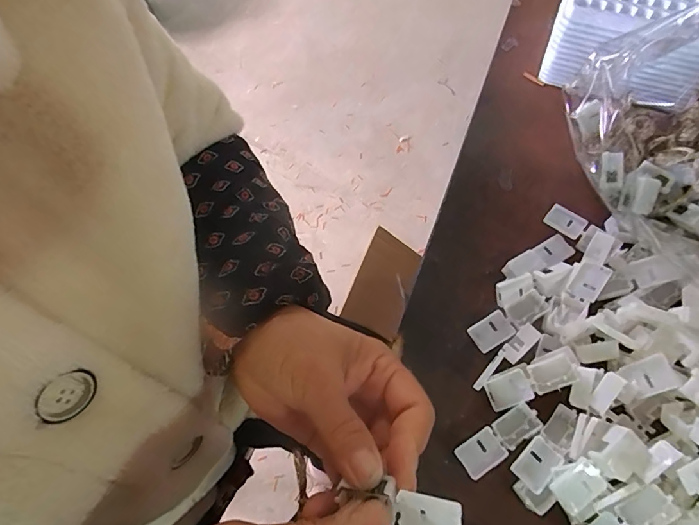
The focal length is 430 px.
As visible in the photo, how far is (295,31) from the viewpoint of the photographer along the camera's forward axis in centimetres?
159.4

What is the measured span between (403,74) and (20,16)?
1.47m

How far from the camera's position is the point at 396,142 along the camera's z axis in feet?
4.26

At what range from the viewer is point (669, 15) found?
13.04 inches

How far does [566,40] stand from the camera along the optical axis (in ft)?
1.20

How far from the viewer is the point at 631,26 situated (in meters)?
0.34

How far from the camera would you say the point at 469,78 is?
4.486 ft

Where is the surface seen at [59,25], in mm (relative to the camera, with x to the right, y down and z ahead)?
(-116, -94, 171)

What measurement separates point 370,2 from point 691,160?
1.67 m

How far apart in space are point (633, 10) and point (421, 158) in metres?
0.94

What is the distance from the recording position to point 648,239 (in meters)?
0.30

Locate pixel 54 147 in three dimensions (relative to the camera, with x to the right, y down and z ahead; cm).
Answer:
(-12.3, -4.8, 17.8)

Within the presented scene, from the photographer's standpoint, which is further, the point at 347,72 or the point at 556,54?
the point at 347,72

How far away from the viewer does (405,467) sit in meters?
0.20

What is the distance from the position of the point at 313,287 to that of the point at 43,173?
0.15 metres

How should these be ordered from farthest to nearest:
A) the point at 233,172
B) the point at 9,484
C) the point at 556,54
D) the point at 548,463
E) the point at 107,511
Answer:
the point at 556,54 > the point at 233,172 > the point at 548,463 > the point at 107,511 > the point at 9,484

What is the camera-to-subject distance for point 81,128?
181 millimetres

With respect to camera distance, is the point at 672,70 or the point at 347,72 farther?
the point at 347,72

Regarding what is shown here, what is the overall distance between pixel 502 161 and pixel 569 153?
5.3cm

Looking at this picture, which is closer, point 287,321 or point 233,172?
point 287,321

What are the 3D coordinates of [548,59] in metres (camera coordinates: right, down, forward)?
(0.181, -0.184, 0.389)

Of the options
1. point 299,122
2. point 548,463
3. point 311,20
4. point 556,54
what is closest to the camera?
point 548,463

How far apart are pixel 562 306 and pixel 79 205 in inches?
11.32
